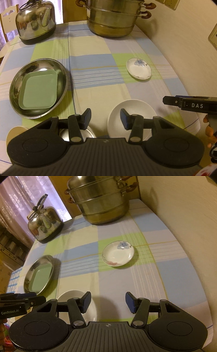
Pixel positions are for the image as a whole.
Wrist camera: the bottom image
**I'd like the distance from the camera to the surface at (162,217).
a. 14.1 inches b. 29.6 inches**
a

**Say whether the surface at (37,236) sits closer to the lens than the small flowered dish @ (118,254) does.
a. Yes b. No**
b

**What's the depth to the surface at (109,308)?
a. 5.2 inches b. 9.6 inches**
b

**What's the camera's distance to the surface at (167,237)?
a. 18.2 inches b. 7.9 inches c. 12.0 inches**
c

**Find the difference in distance from the camera, the surface at (68,234) versus the surface at (79,239).
a. 1.1 inches b. 2.7 inches c. 0.7 inches d. 1.7 inches**
b

**What is the Euclidean distance between the small flowered dish @ (118,254) and the surface at (162,217)?
a. 28.9 inches b. 17.8 inches c. 11.0 inches**
c

